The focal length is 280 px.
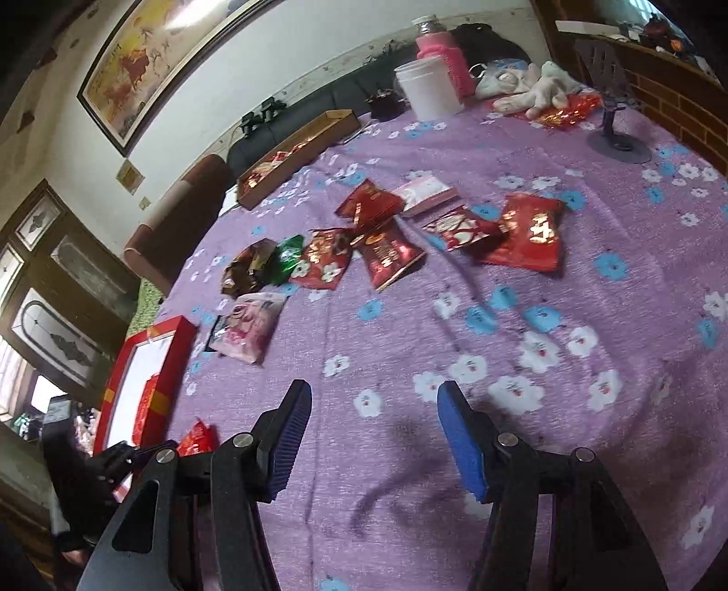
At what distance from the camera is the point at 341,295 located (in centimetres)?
22.7

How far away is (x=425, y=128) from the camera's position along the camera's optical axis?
351mm

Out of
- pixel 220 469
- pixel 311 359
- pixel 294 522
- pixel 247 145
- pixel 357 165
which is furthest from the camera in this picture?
pixel 247 145

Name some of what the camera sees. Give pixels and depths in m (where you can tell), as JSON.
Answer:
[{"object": "flowered purple cloth", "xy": [568, 363], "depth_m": 0.117}, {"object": "phone stand", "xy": [614, 136]}, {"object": "white tub", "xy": [427, 91], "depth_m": 0.320}, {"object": "wooden tray", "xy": [296, 154], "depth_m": 0.480}, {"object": "pink bottle", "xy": [459, 70]}, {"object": "red box", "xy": [154, 363], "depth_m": 0.343}]

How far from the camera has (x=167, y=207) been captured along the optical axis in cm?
118.1

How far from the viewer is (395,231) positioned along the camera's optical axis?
0.734ft

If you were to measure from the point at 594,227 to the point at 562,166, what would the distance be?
92 millimetres

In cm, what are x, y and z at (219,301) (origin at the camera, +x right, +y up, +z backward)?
(-20.8, 1.6, -34.2)

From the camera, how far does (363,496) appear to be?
0.13m

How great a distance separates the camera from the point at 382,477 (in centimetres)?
13.2

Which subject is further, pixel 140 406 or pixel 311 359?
pixel 140 406

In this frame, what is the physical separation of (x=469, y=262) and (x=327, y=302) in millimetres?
117

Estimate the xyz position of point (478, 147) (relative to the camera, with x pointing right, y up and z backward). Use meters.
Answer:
(0.122, 0.189, -0.262)

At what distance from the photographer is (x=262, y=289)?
0.30m

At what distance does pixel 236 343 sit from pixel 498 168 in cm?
29.7

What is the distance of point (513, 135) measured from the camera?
9.83 inches

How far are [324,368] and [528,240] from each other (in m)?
0.17

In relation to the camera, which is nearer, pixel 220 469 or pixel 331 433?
pixel 220 469
